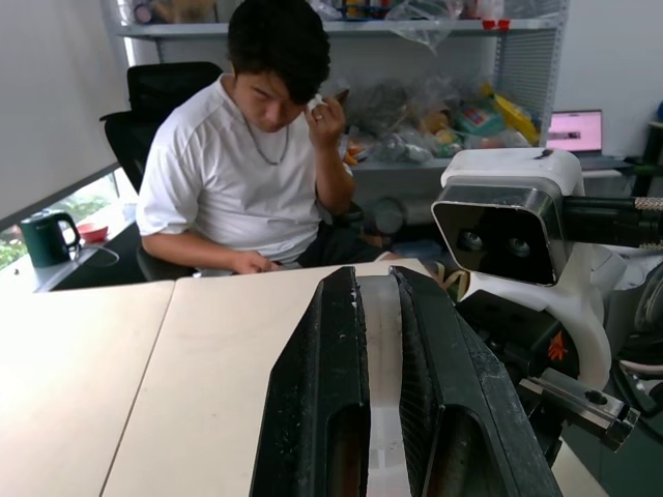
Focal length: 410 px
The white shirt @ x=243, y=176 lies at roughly 36.4 in from the camera.
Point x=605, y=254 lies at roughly 6.9 in from the camera.
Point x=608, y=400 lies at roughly 5.1 in from the camera.
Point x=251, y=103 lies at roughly 33.6 in from the camera.
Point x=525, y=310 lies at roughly 6.1 in from the camera.
